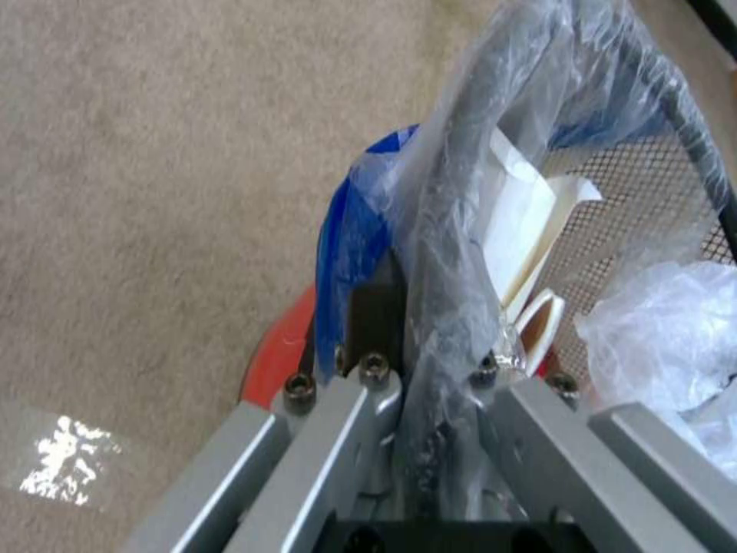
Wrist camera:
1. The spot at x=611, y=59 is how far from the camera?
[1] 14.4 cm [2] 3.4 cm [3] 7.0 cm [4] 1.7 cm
1
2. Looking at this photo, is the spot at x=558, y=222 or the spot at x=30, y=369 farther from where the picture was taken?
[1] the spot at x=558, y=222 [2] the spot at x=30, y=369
2
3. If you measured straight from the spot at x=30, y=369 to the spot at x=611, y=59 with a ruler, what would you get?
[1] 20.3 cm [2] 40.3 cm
2
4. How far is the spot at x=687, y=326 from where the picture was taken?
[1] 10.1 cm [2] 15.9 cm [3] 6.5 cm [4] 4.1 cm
2
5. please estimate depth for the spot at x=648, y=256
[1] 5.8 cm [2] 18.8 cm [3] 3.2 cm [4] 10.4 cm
2
